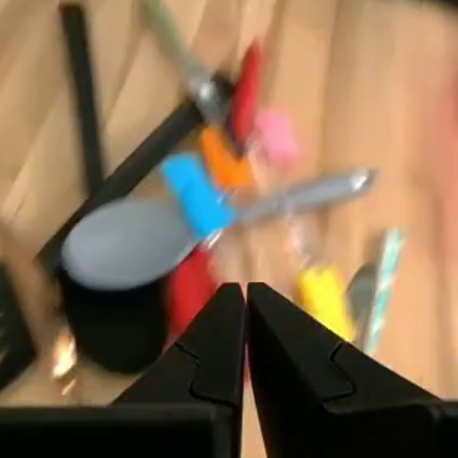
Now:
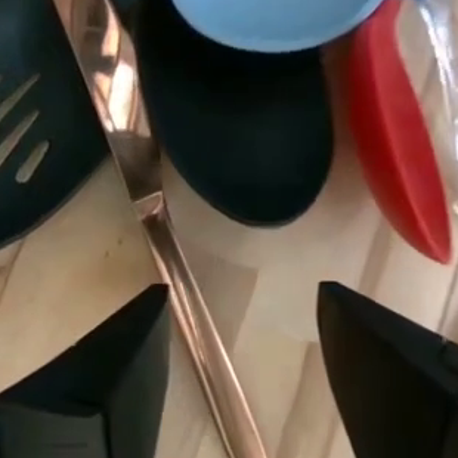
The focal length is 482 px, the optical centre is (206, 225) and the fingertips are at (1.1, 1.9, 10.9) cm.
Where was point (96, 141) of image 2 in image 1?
[28, 345]
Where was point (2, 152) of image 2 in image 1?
out of view
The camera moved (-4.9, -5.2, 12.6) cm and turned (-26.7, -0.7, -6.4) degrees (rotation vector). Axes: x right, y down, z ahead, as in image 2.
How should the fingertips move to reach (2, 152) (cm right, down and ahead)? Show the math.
Match in image 1: out of view, so can't triangulate
Depth by eye ≈ 14.9 cm
Right of the camera = (x − centre x) × depth ÷ focal length = (2 − 206) × 14.9 ÷ 482 = -6.3 cm
Down from the camera = (y − centre y) × depth ÷ focal length = (152 − 225) × 14.9 ÷ 482 = -2.3 cm
Offset = (right, down, depth) − fingertips = (-6.3, -2.3, 14.9) − (1.1, 1.9, 10.9) = (-7.4, -4.2, 4.0) cm
Is that point where the fingertips would close? no
